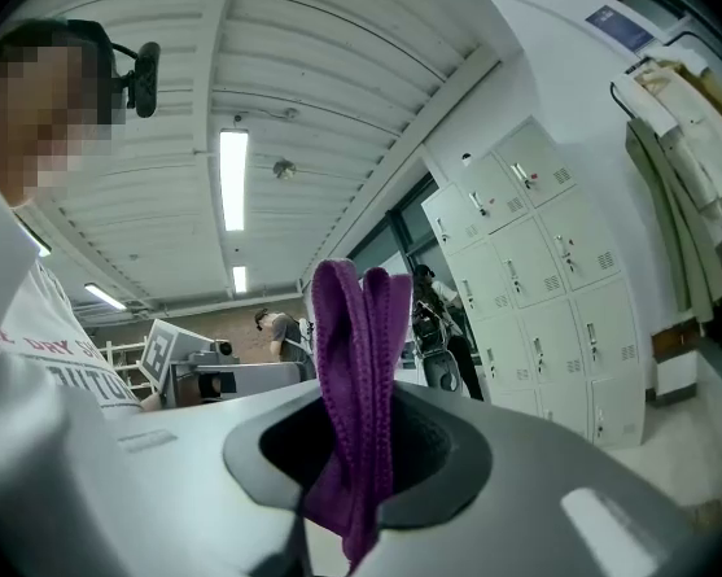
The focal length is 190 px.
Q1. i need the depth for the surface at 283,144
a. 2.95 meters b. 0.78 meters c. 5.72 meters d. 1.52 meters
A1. d.

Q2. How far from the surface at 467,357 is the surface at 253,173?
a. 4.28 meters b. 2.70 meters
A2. b.

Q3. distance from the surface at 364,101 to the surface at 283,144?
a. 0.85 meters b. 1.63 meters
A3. a.

